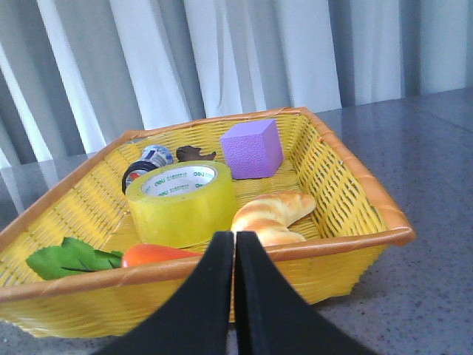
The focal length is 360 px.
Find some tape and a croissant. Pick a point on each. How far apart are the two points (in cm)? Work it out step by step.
Tape: pixel (181, 203), depth ≈ 33.5 cm
Croissant: pixel (273, 214), depth ≈ 30.6 cm
Difference across the image ≈ 8.2 cm
Depth difference = 33.5 - 30.6 = 2.9 cm
Distance = sqrt(difference across the image^2 + depth difference^2) = sqrt(8.2^2 + 2.9^2) = 8.7 cm
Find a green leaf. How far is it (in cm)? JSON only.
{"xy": [67, 257], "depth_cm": 26.6}
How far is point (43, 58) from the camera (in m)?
0.748
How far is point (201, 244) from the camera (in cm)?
35.7
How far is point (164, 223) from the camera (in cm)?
34.3
